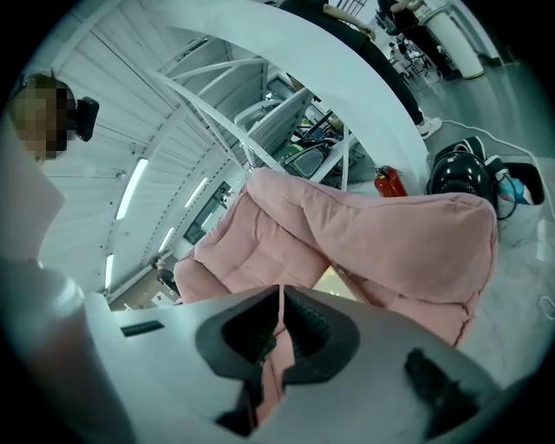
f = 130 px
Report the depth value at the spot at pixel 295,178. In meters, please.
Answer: ~0.429 meters.
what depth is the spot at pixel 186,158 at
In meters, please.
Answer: ~2.823 meters.
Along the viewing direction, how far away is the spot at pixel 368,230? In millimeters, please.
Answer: ~210 millimeters.
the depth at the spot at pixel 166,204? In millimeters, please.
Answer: ~3374 millimeters.
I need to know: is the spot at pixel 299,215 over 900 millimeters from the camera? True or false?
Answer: False.
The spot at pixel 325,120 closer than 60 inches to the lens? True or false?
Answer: False.
